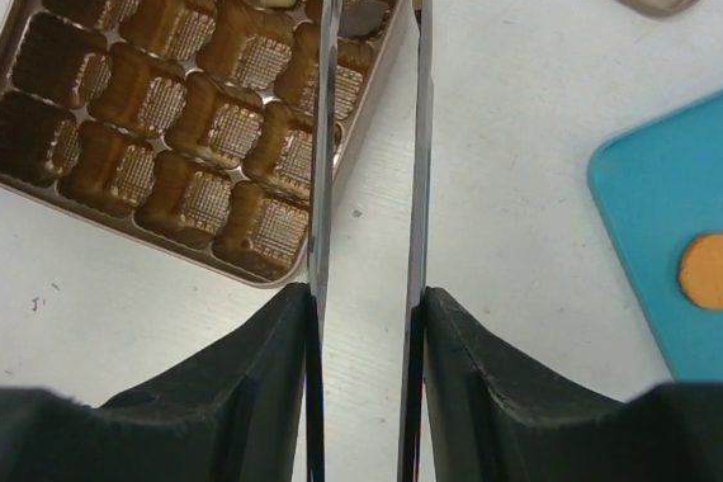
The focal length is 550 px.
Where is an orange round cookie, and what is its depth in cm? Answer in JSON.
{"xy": [716, 263], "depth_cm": 31.0}
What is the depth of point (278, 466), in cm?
10.4
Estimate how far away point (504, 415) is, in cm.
6.2
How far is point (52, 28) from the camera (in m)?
0.291
